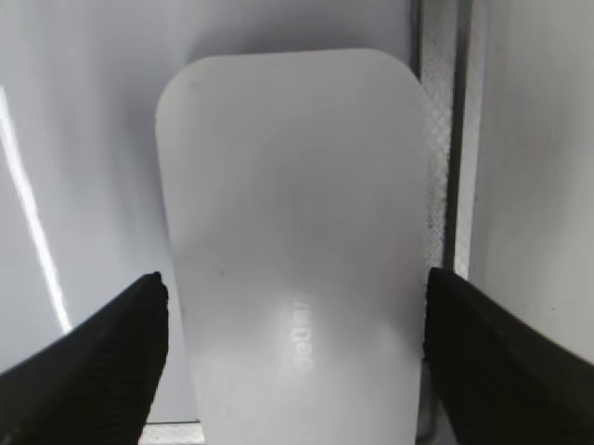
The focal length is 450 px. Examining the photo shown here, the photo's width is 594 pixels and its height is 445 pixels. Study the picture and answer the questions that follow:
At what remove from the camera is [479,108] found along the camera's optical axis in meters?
0.14

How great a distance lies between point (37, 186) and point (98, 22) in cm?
5.6

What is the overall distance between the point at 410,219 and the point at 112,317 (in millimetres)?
71

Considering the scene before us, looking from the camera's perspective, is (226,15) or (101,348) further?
(226,15)

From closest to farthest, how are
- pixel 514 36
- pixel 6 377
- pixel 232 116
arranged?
pixel 6 377 → pixel 232 116 → pixel 514 36

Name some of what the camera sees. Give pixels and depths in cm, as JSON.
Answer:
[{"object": "eraser", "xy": [297, 222], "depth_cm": 11.2}]

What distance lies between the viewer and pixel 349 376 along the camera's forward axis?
0.412ft

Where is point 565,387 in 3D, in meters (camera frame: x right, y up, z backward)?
(0.040, -0.027, -0.068)

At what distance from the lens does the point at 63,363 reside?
0.255 ft

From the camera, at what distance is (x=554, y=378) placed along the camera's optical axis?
0.07 metres

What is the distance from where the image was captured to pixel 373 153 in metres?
0.11

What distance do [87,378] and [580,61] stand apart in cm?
15.0

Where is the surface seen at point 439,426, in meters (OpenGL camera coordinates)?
(0.052, -0.081, -0.169)

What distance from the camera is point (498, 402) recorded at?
0.265 feet

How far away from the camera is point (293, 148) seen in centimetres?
10.8

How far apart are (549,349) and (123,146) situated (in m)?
0.12

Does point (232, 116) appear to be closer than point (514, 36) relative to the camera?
Yes

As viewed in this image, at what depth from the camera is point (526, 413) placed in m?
0.07
